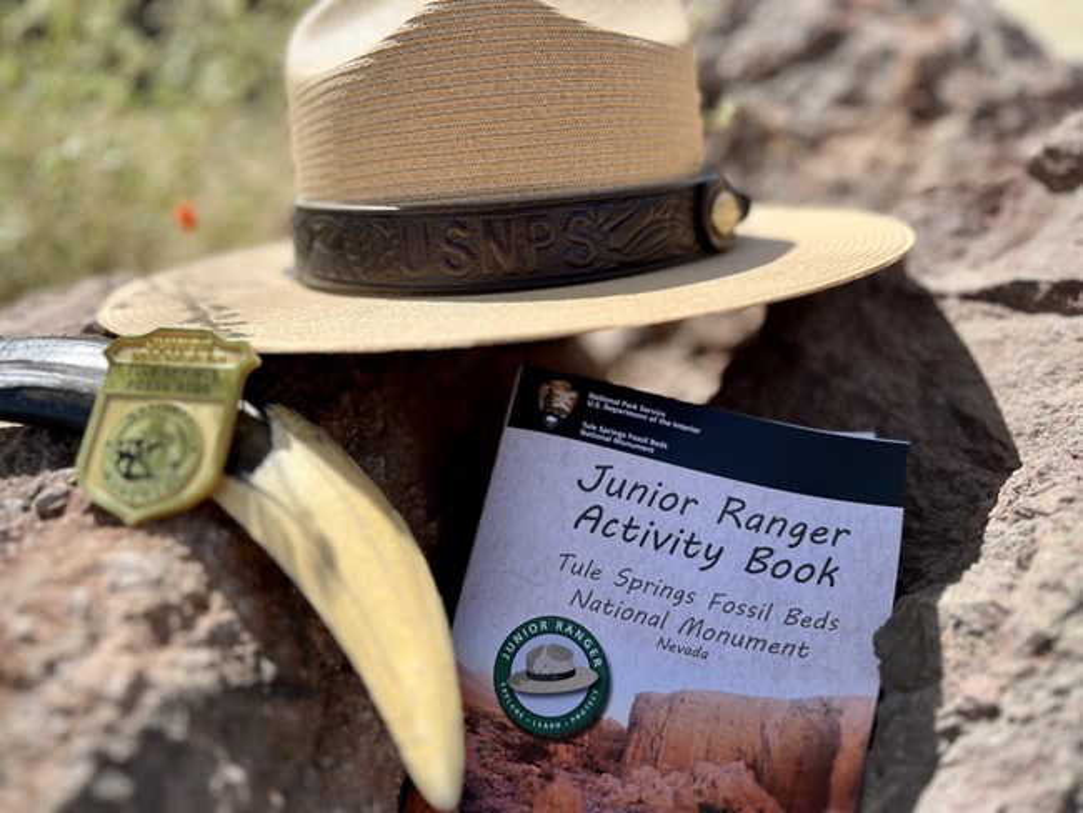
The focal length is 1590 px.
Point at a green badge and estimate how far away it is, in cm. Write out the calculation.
Position in the image: (162, 422)
Opposite edges: (114, 512), (210, 332)
Size in pixels = sqrt((210 - 114)^2 + (512 - 332)^2) = 204 px
Physical size: about 7.2 cm
Distance from the camera = focal length * physical size / size in pixels = 1590 * 7.2 / 204 = 56.1 cm
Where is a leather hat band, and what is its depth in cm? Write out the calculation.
Position in the image: (514, 240)
Opposite edges: (297, 257), (743, 217)
Size in pixels = sqrt((743 - 297)^2 + (257 - 217)^2) = 448 px
Physical size: about 18.1 cm
Distance from the camera = focal length * physical size / size in pixels = 1590 * 18.1 / 448 = 64.2 cm
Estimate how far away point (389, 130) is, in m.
0.64
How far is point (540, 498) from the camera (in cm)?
62.6
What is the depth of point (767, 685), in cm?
58.3
